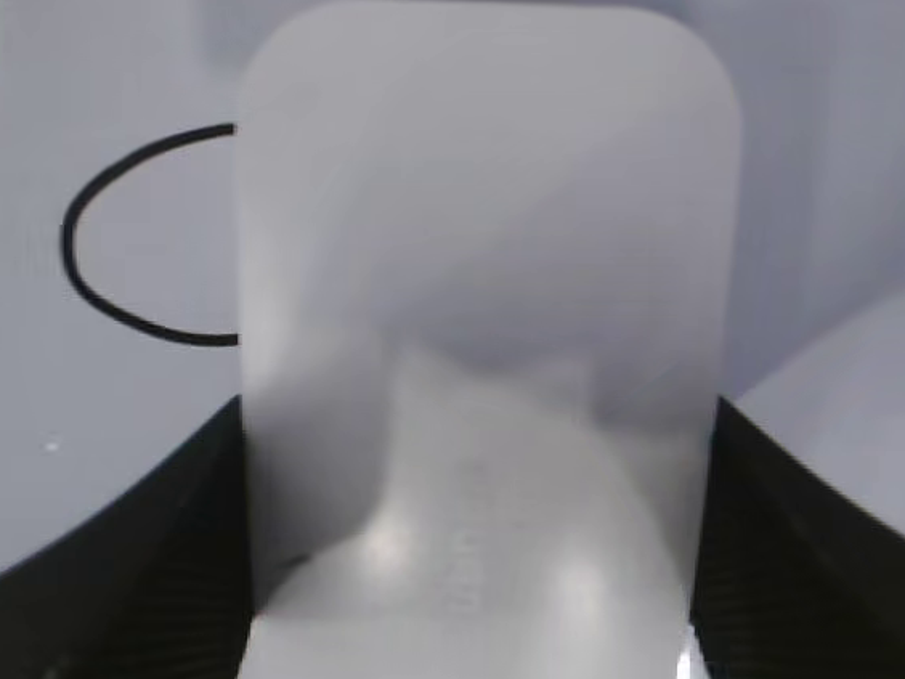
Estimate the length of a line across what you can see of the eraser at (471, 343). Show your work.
Actual size ~ 6.2 cm
Edge pixels: (241, 343), (722, 343)
Apparent size = 722 - 241 = 481 px
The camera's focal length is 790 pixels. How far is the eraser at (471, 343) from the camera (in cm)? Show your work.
Depth = focal length * actual size / apparent size = 790 * 6.2 / 481 = 10.2 cm
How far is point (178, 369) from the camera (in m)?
0.14
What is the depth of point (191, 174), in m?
0.13
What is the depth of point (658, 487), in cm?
10.6
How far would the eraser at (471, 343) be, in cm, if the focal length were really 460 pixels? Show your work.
Depth = focal length * actual size / apparent size = 460 * 6.2 / 481 = 5.9 cm
